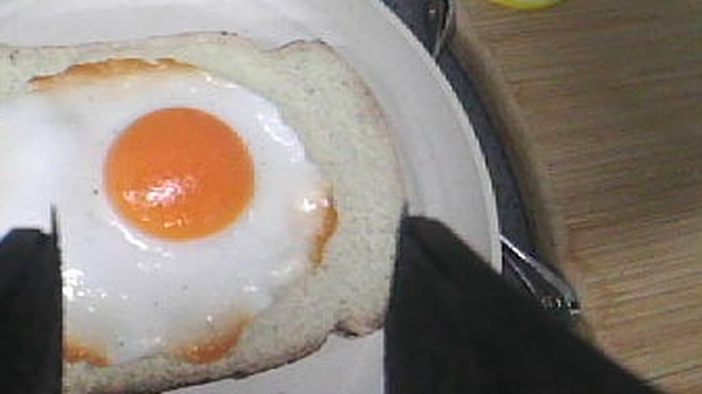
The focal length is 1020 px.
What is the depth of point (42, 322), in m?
0.108
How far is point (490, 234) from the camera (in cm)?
29.6
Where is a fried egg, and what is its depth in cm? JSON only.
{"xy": [194, 209], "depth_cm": 27.8}
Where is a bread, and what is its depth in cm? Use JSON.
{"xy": [326, 101], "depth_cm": 30.9}
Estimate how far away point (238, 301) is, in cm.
27.2
